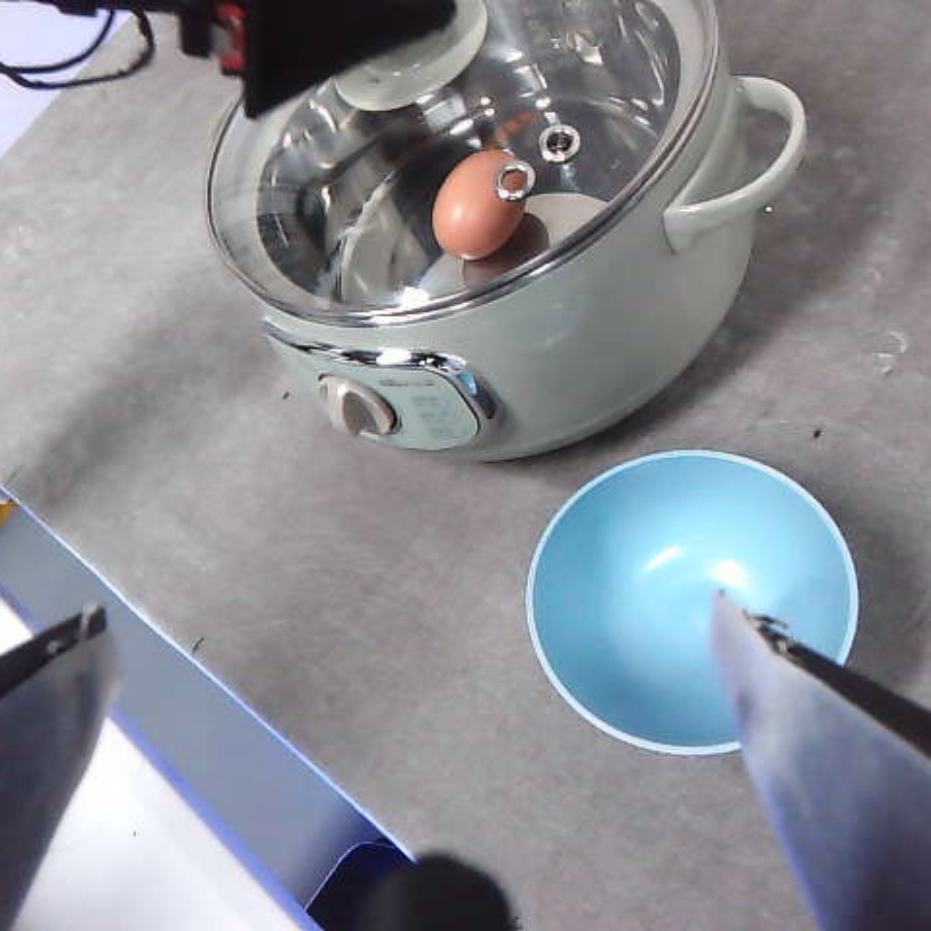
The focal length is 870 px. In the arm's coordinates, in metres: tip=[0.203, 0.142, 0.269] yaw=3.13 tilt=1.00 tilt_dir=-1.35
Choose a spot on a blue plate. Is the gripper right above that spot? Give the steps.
Blue plate: pixel (602, 584)
Where the gripper would land: (646, 886)
Gap right in the picture ≈ 0.001 m
Gap up in the picture ≈ 0.115 m
Picture right, in the arm's axes = (cos(yaw), sin(yaw)) = (cos(3.13), sin(3.13)) = (-1.000, 0.012)
Picture up, in the arm's axes = (-sin(yaw), cos(yaw)) = (-0.012, -1.000)
Move = gap right · picture right + gap up · picture up = 0.001 · (-1.000, 0.012) + 0.115 · (-0.012, -1.000) = (-0.002, -0.115) m
Goal = tip + move = (0.203, 0.142) + (-0.002, -0.115) = (0.201, 0.027) m
Length of the move = √((-0.002)² + (-0.115)²) = 0.115 m
Lined up (within 0.02 m)? 0.115 ≥ 0.02, so no
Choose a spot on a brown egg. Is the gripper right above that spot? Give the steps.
Brown egg: pixel (480, 204)
Where the gripper would land: (646, 886)
Gap right in the picture ≈ -0.028 m
Gap up in the picture ≈ 0.293 m
Picture right, in the arm's axes = (cos(yaw), sin(yaw)) = (cos(3.13), sin(3.13)) = (-1.000, 0.012)
Picture up, in the arm's axes = (-sin(yaw), cos(yaw)) = (-0.012, -1.000)
Move = gap right · picture right + gap up · picture up = -0.028 · (-1.000, 0.012) + 0.293 · (-0.012, -1.000) = (0.024, -0.293) m
Goal = tip + move = (0.203, 0.142) + (0.024, -0.293) = (0.227, -0.151) m
Length of the move = √(0.024² + (-0.293)²) = 0.294 m
Lined up (within 0.02 m)? 0.294 ≥ 0.02, so no
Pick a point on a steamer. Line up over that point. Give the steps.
Steamer: pixel (563, 371)
Where the gripper would land: (646, 886)
Gap right in the picture ≈ 0.003 m
Gap up in the picture ≈ 0.184 m
Picture right, in the arm's axes = (cos(yaw), sin(yaw)) = (cos(3.13), sin(3.13)) = (-1.000, 0.012)
Picture up, in the arm's axes = (-sin(yaw), cos(yaw)) = (-0.012, -1.000)
Move = gap right · picture right + gap up · picture up = 0.003 · (-1.000, 0.012) + 0.184 · (-0.012, -1.000) = (-0.005, -0.184) m
Goal = tip + move = (0.203, 0.142) + (-0.005, -0.184) = (0.198, -0.042) m
Length of the move = √((-0.005)² + (-0.184)²) = 0.184 m
Lined up before the move (within 0.02 m)? 0.184 ≥ 0.02, so no
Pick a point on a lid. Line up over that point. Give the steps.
Lid: pixel (352, 216)
Where the gripper would land: (646, 886)
Gap right in the picture ≈ -0.110 m
Gap up in the picture ≈ 0.341 m
Picture right, in the arm's axes = (cos(yaw), sin(yaw)) = (cos(3.13), sin(3.13)) = (-1.000, 0.012)
Picture up, in the arm's axes = (-sin(yaw), cos(yaw)) = (-0.012, -1.000)
Move = gap right · picture right + gap up · picture up = -0.110 · (-1.000, 0.012) + 0.341 · (-0.012, -1.000) = (0.106, -0.342) m
Goal = tip + move = (0.203, 0.142) + (0.106, -0.342) = (0.309, -0.200) m
Length of the move = √(0.106² + (-0.342)²) = 0.358 m
Lined up before the move (within 0.02 m)? 0.358 ≥ 0.02, so no
